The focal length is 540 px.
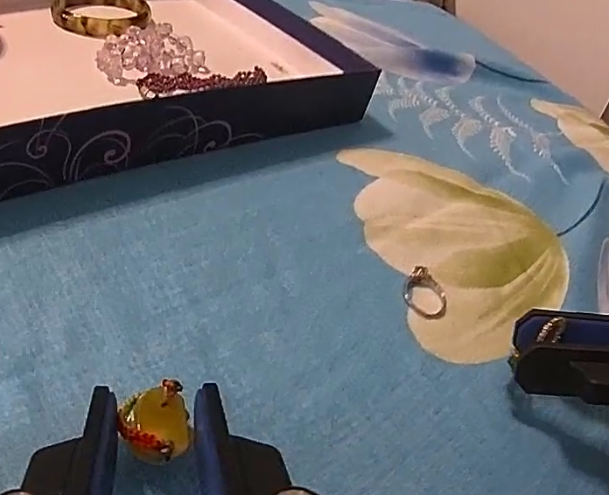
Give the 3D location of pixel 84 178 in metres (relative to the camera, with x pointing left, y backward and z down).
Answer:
(0.080, -0.186, -0.026)

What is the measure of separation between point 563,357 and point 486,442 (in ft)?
0.122

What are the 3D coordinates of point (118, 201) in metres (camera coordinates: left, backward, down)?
(0.066, -0.185, -0.017)

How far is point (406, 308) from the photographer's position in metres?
0.198

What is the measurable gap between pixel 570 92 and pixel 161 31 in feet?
5.033

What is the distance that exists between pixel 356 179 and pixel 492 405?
0.118 metres

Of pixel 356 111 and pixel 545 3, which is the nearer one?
pixel 356 111

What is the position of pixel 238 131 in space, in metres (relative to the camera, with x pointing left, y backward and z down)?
(0.027, -0.229, -0.050)

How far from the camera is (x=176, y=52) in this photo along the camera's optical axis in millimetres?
276

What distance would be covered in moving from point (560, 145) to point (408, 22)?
0.198 metres

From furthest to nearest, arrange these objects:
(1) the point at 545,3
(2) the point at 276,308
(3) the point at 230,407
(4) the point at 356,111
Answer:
(1) the point at 545,3 → (4) the point at 356,111 → (2) the point at 276,308 → (3) the point at 230,407

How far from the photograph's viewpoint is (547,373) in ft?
0.537

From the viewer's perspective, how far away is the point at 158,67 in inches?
10.23

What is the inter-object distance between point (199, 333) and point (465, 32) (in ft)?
1.673

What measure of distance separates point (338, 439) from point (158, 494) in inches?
2.13

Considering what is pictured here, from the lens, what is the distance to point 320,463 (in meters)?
0.141

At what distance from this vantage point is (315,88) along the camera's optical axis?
24.5 cm

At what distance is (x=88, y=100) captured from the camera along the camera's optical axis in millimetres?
225

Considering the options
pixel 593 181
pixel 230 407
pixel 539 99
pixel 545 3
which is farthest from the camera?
pixel 545 3

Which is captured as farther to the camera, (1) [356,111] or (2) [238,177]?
(1) [356,111]

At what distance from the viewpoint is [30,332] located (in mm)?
136

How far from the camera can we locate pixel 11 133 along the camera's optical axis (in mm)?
150

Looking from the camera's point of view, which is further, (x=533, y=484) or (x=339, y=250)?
(x=339, y=250)
